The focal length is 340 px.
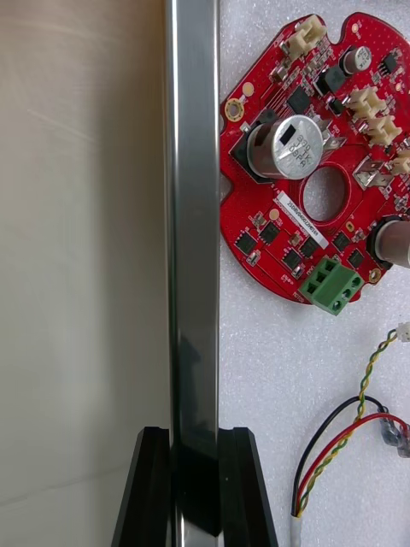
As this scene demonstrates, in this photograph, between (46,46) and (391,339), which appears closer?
(46,46)

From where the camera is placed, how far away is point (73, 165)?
0.375 ft

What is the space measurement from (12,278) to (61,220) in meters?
0.025

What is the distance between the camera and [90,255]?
4.77 inches

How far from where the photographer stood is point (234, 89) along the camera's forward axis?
13.1cm

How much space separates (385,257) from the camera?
0.167 metres

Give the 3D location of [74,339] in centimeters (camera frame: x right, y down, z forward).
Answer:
(-4.6, 2.5, 12.5)

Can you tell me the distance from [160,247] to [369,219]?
105mm

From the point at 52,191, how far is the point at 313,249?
113mm

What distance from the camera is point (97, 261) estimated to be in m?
0.122

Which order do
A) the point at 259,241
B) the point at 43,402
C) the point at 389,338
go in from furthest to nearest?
the point at 389,338 > the point at 259,241 > the point at 43,402

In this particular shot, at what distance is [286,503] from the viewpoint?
0.180 m

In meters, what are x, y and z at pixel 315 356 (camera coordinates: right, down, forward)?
(0.060, 0.042, 0.170)

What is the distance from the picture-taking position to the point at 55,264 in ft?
0.389

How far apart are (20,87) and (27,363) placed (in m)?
0.093

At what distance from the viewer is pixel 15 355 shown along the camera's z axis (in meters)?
0.119

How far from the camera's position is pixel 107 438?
0.445ft

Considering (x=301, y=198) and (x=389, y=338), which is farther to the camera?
(x=389, y=338)

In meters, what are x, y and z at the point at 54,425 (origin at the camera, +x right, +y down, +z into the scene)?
(-0.055, 0.058, 0.128)

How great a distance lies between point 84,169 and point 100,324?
5.6 cm

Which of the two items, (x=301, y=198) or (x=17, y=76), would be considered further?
(x=301, y=198)

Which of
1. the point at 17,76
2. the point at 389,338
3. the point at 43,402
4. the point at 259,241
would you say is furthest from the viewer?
the point at 389,338

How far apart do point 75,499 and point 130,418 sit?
40 millimetres
